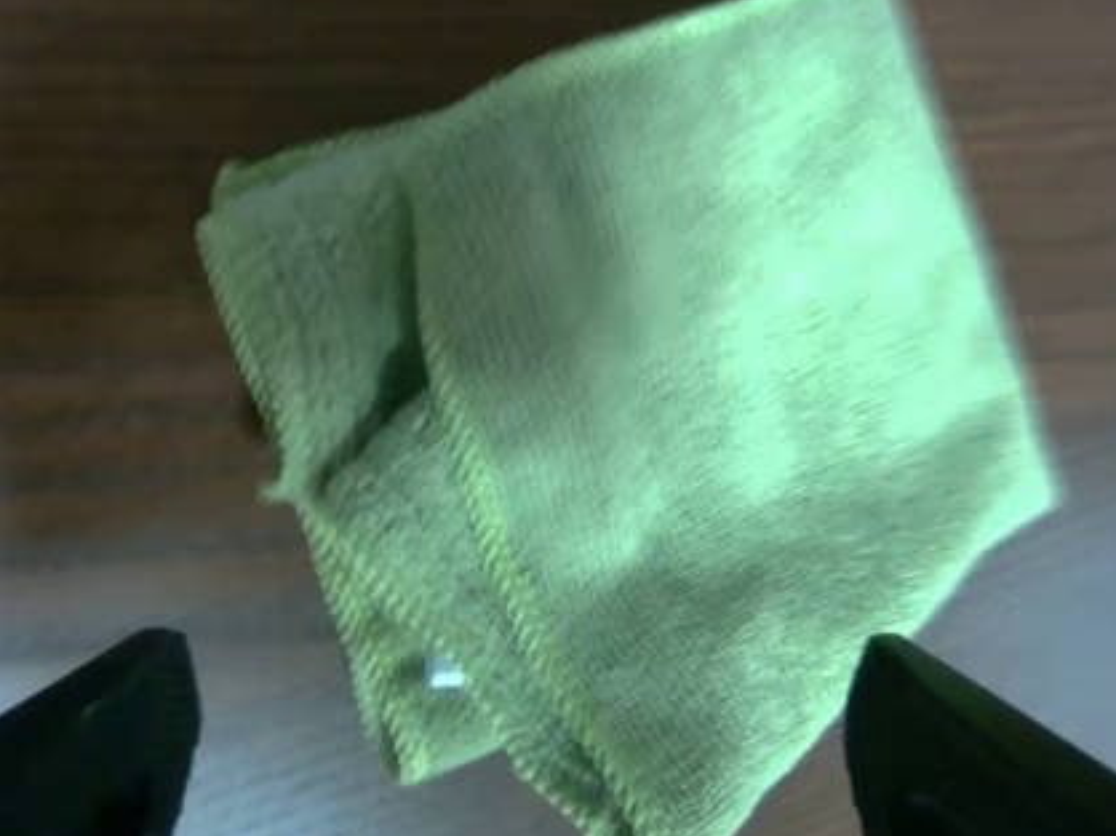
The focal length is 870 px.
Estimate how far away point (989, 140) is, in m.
0.228
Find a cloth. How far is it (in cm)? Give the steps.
Location: (628, 351)
Edge pixels: (527, 69), (764, 792)
Apparent size = √((764 − 527)² + (792 − 69)²) = 761 px
True size ≈ 12.3 cm
Distance from the camera = focal length × true size / apparent size = 870 × 12.3 / 761 = 14.1 cm
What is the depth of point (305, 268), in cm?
13.1
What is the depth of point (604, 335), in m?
0.140
